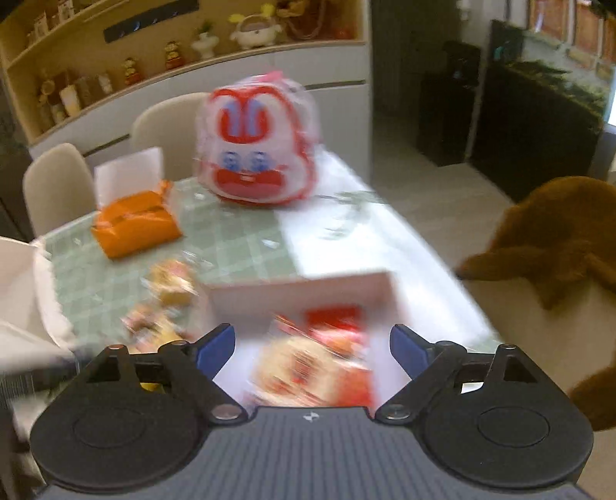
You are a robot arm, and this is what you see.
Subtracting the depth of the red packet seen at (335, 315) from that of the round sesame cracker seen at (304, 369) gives -6.2 centimeters.
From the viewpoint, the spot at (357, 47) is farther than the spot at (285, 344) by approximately 72.7 centimeters.
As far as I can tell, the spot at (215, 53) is 104.0 centimeters from the camera.
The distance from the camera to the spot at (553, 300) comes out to 41.5 centimeters.
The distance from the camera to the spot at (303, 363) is 26.0 centimeters.
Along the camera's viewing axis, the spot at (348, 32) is 98.1 centimeters out.
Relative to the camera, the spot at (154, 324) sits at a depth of 31.2 centimeters.
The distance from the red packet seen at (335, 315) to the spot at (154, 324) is 22.3 centimeters.
